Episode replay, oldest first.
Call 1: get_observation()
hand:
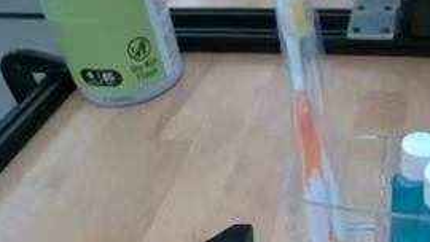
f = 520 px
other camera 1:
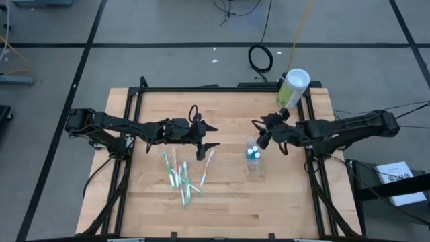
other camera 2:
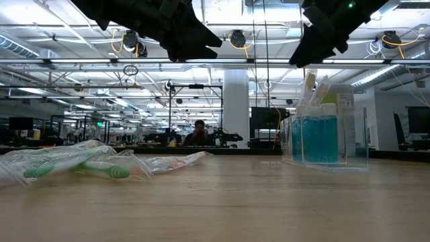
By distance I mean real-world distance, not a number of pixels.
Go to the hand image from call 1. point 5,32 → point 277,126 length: 2.704 m
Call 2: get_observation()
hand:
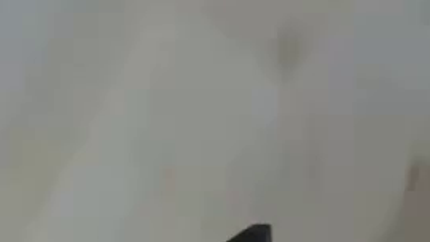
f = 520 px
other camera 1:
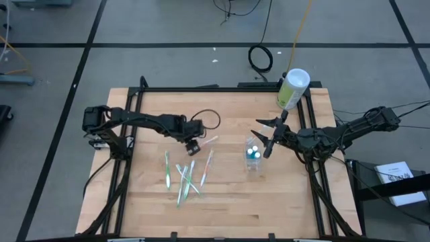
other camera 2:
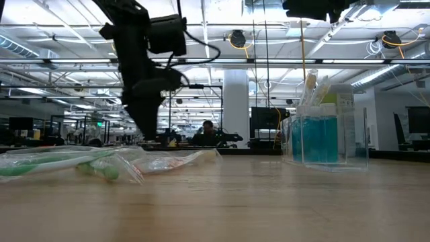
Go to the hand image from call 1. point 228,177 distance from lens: 0.425 m
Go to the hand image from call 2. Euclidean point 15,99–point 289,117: 0.082 m
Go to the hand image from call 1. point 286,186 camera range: 0.401 m
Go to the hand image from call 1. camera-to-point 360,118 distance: 0.452 m
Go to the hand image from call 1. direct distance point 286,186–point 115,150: 0.163 m
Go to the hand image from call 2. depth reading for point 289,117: 0.147 m
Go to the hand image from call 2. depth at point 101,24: 0.163 m
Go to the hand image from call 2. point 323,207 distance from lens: 0.145 m
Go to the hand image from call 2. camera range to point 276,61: 0.148 m
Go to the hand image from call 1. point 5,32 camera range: 2.906 m
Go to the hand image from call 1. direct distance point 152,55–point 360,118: 0.207 m
